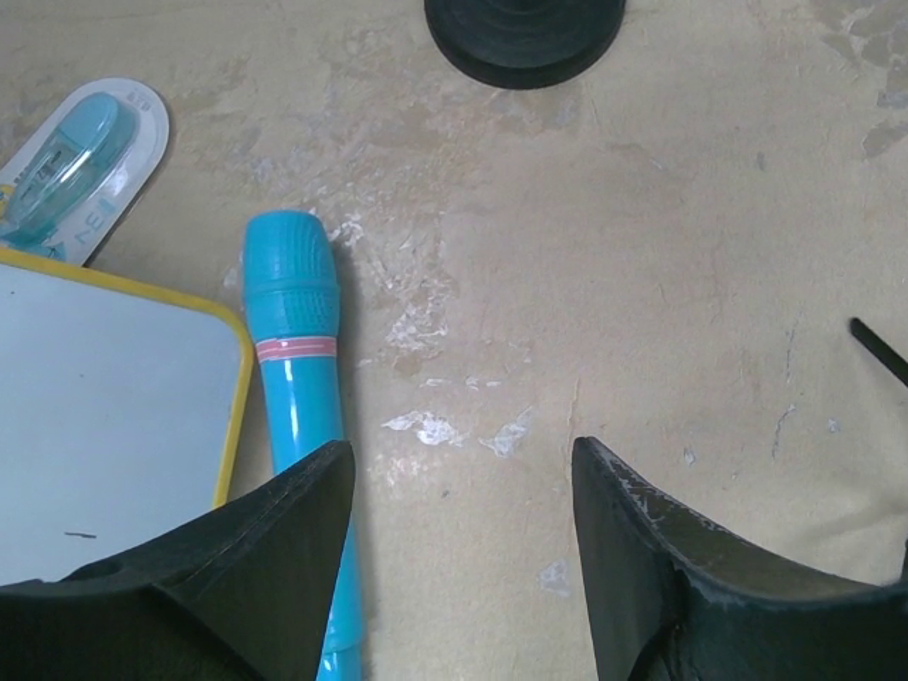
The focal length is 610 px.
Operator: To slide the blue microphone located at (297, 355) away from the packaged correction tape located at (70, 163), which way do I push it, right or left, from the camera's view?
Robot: right
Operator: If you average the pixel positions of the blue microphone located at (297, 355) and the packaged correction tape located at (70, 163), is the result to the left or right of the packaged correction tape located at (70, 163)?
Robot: right
